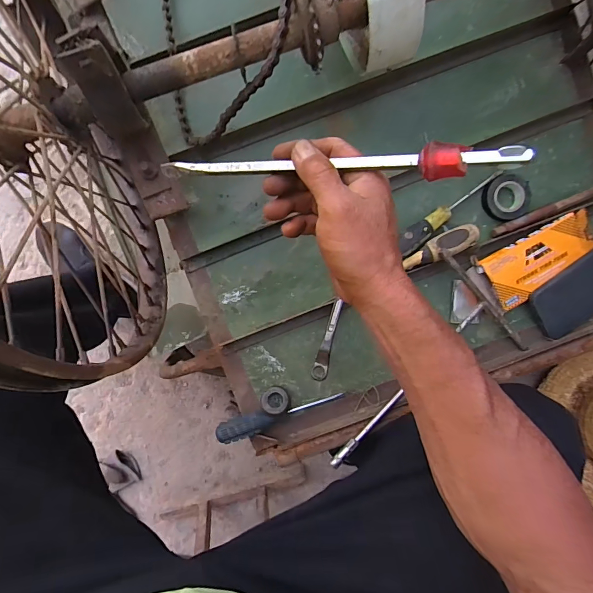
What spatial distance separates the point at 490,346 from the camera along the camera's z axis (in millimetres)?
538

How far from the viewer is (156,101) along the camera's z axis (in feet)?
1.622

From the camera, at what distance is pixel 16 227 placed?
908mm

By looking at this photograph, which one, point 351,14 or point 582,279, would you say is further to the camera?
point 582,279

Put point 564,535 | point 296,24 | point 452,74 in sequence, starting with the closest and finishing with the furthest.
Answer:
point 564,535 → point 296,24 → point 452,74

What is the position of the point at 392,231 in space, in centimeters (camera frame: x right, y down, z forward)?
(6.8, -4.6, 27.3)

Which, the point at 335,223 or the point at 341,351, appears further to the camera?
the point at 341,351

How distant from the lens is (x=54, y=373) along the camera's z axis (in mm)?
274

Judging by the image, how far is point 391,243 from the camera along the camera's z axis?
0.892ft

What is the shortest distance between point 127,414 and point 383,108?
0.758 meters

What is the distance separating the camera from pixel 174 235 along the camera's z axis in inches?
20.02

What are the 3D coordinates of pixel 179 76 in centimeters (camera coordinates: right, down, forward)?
(-11.4, -21.5, 37.6)

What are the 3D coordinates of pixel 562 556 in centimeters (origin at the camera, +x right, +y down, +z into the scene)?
(17.2, 16.8, 24.8)

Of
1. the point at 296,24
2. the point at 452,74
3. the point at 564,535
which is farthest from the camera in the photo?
the point at 452,74

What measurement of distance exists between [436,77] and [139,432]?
836 mm

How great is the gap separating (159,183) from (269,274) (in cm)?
18.0

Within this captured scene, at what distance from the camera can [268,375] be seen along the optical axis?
52.7 cm

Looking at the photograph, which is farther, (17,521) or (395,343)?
(17,521)

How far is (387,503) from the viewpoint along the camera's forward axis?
1.358ft

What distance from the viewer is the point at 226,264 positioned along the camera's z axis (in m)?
0.516

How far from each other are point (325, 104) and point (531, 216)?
30.5cm

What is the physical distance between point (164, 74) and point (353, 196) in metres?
0.246

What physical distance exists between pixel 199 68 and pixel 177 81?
0.026 metres
